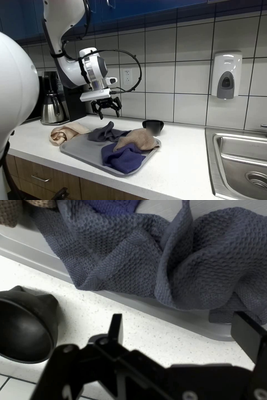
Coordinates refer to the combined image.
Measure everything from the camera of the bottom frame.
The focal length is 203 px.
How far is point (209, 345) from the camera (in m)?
0.316
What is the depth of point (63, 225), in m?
0.243
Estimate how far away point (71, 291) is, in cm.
30.0
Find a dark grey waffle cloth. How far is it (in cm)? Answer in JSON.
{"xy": [115, 258], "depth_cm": 21.2}
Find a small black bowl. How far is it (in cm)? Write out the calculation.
Pixel: (12, 328)
Endpoints: (4, 357), (22, 287)
Apparent size = sqrt((22 - 4)^2 + (357 - 287)^2) = 72 px
Real size ≈ 11.1 cm
Depth = focal length * real size / apparent size = 203 * 11.1 / 72 = 31.3 cm
